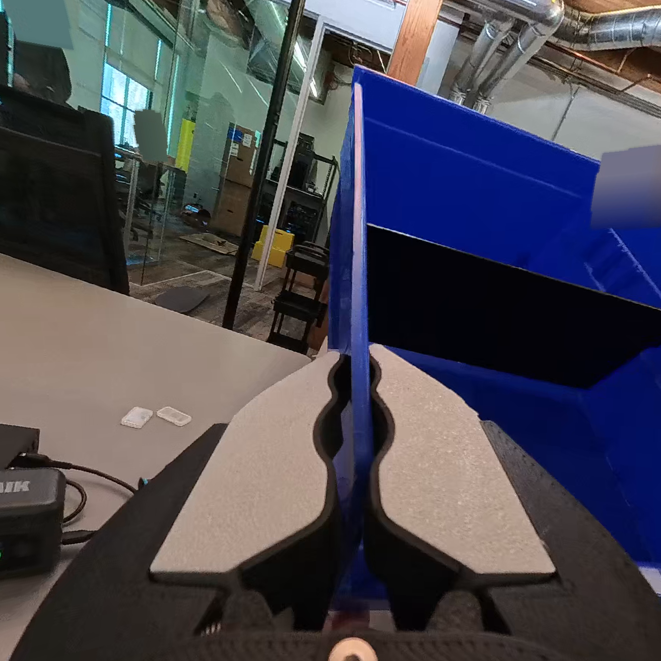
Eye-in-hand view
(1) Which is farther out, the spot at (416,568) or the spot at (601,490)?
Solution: spot at (601,490)
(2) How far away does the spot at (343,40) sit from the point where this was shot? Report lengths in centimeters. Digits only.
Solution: 497.5
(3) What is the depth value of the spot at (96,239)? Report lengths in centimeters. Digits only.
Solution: 92.9
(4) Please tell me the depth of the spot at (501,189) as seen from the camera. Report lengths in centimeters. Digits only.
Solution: 31.9
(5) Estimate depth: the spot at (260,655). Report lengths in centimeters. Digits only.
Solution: 4.5
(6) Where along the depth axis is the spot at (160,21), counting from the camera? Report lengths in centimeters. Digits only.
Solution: 531.5
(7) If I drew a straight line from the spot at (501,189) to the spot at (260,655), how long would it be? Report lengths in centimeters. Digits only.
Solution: 33.9
